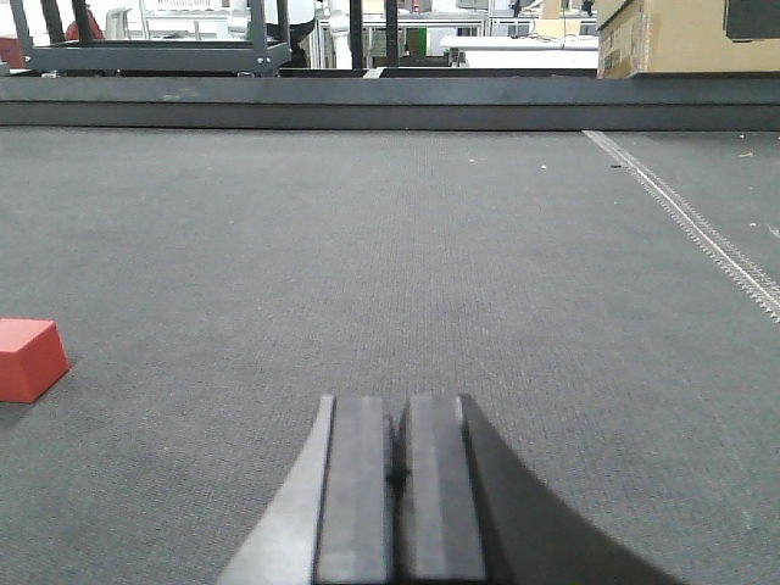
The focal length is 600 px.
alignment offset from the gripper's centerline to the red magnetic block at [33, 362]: 19.9 centimeters left and 9.9 centimeters down.
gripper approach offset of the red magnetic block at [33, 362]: 20.2 centimeters.
